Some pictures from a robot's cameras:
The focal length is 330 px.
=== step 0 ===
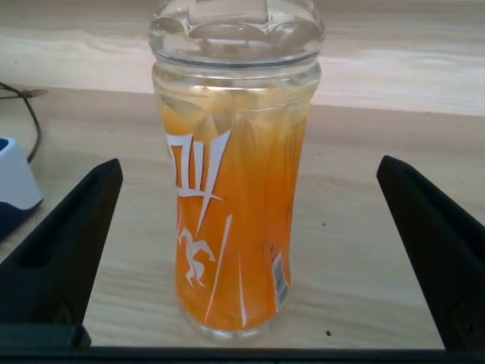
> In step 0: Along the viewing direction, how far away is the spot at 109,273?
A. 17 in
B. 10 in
B.
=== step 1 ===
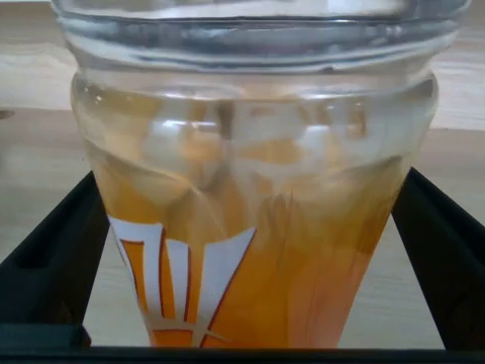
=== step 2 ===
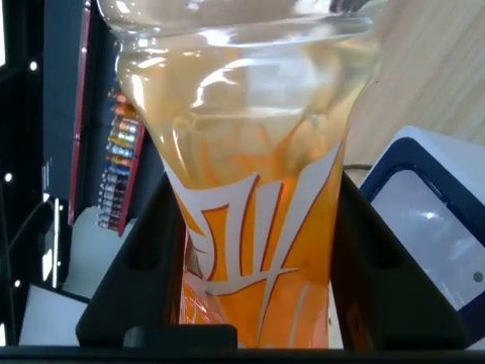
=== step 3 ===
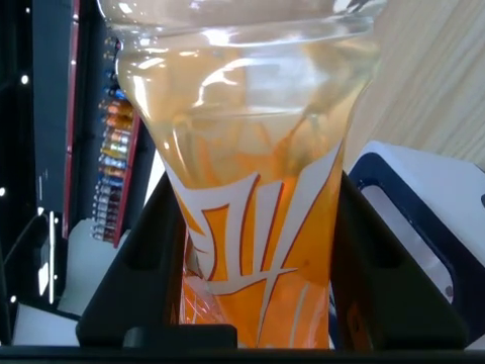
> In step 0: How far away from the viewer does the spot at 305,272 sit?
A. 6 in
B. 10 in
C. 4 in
B.
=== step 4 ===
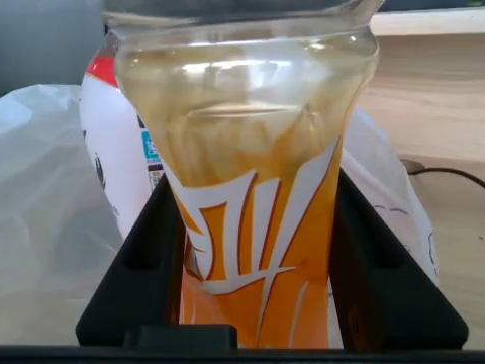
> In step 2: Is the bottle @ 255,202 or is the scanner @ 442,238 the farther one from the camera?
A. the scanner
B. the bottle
A.
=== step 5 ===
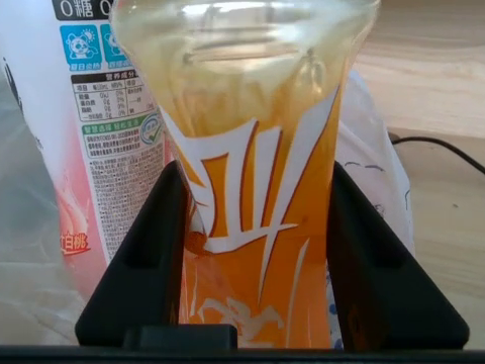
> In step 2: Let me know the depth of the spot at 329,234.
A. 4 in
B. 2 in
A.
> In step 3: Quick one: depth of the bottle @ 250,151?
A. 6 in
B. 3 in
B.
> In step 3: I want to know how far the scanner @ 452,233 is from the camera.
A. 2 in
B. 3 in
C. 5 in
C.
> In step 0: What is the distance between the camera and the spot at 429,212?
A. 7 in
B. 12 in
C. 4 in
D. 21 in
C.
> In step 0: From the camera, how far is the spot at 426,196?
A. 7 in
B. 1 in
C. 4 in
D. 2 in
C.
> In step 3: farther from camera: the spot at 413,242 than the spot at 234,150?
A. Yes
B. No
A.
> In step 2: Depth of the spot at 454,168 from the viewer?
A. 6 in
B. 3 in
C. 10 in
A.
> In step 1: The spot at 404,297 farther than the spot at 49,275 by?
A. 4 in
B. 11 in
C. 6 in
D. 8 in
C.
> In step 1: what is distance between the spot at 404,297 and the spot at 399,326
1 in
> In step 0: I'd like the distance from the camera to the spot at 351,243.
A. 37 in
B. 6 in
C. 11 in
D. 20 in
C.
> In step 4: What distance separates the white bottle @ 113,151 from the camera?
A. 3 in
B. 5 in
B.
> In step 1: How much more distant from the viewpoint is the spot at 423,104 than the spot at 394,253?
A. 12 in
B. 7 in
B.
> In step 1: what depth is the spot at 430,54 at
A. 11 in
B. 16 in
B.
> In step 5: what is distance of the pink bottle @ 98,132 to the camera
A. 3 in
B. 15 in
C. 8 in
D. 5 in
D.
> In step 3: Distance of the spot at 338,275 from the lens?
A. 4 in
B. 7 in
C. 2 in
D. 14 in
A.
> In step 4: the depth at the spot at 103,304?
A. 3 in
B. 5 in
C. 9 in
A.
